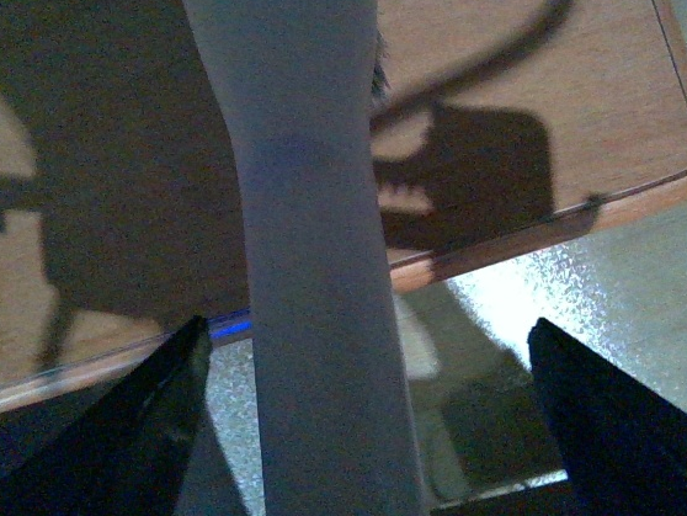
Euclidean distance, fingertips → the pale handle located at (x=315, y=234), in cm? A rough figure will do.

The pale handle located at (x=315, y=234) is 3 centimetres away.

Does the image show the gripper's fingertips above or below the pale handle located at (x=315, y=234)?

The gripper's fingertips appear below the pale handle located at (x=315, y=234) in the image.

